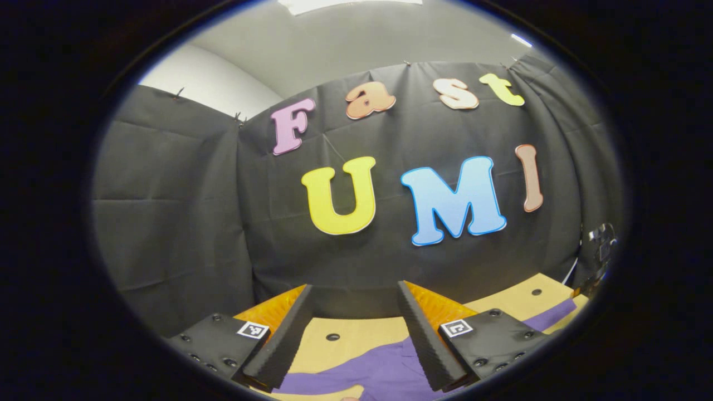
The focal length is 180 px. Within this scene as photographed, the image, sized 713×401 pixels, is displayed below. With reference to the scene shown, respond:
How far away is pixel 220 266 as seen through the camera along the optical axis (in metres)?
0.77

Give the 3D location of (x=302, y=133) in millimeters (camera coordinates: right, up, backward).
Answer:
(-334, 491, -981)

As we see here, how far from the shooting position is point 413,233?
70.5 cm

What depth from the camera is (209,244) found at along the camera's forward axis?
73.8 centimetres

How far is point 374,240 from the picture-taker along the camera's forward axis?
0.77 meters

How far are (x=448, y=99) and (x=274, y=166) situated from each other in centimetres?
110.6

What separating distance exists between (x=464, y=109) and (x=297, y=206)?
106.1 centimetres

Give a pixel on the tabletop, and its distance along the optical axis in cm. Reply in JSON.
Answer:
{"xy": [333, 337], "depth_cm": 56.5}

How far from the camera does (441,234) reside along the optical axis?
642 millimetres

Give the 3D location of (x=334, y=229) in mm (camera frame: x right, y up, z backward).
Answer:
(-107, -133, -829)

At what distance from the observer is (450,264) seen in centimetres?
61.2

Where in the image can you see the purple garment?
(373, 370)

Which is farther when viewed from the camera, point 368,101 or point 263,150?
point 263,150

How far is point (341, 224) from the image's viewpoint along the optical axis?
0.82 metres

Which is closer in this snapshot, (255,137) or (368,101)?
(368,101)

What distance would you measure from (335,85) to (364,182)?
2.755 ft

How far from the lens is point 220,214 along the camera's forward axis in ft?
2.92

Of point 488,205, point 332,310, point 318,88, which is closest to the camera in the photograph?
point 488,205

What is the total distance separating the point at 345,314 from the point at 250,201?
980 millimetres
